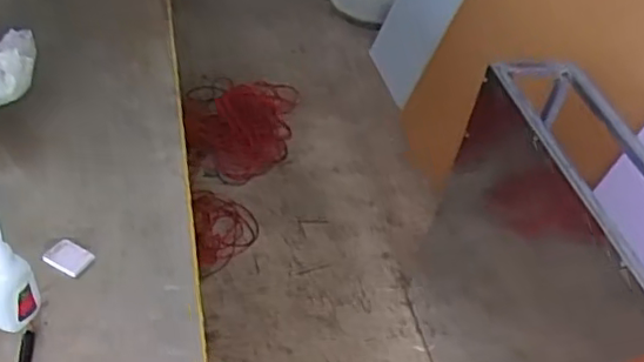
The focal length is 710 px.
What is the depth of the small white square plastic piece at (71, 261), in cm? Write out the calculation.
Edges: (50, 247), (87, 269)
Real size ~ 3.8 cm
Apparent size = sqrt((87 - 50)**2 + (269 - 247)**2) = 43 px
Depth = focal length * real size / apparent size = 710 * 3.8 / 43 = 62.7 cm
